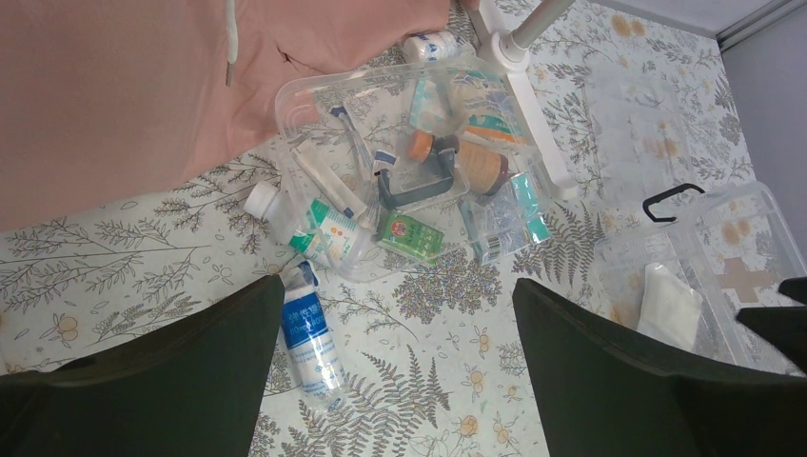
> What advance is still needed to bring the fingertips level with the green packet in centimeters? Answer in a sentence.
The forward offset of the green packet from the gripper's fingertips along the gripper's pointing direction is 15.7 cm.
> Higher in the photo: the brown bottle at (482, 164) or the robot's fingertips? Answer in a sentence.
In the photo, the brown bottle at (482, 164) appears higher than the robot's fingertips.
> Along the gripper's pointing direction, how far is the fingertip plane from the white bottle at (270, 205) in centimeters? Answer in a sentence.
Moving straight along its axis, the tool tip reaches the level of the white bottle at (270, 205) after 14.3 cm.
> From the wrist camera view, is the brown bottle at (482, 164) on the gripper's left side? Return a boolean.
false
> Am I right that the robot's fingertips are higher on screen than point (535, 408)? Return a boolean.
True.
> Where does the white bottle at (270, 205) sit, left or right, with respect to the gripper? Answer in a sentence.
The lateral correction needed for the white bottle at (270, 205) is to the left.
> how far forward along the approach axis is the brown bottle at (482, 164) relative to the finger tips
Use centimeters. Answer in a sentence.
Along the gripper's pointing direction, the brown bottle at (482, 164) lies ahead of the fingertips by 22.6 cm.
